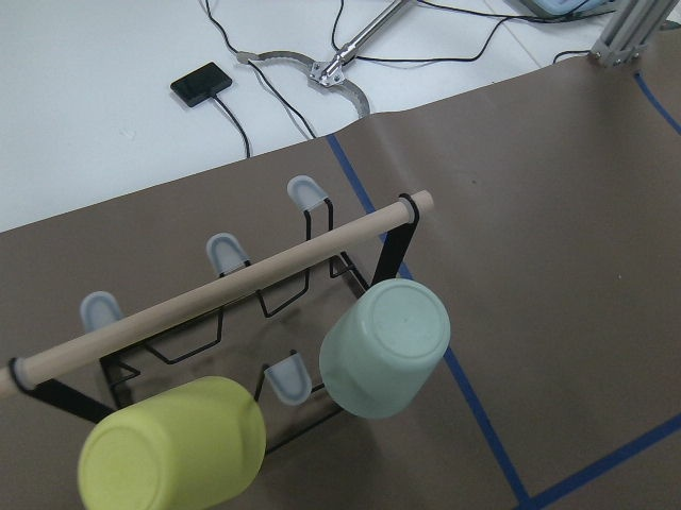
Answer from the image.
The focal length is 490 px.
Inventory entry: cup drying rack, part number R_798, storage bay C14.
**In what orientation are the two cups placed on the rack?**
The cups are placed upside down, with their bases facing outward.

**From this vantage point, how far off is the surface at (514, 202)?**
The depth is 523 millimeters.

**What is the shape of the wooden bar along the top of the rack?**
A long, straight cylinder

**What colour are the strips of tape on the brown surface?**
The strips of tape are blue.

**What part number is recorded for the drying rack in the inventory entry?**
The recorded part number is R_798.

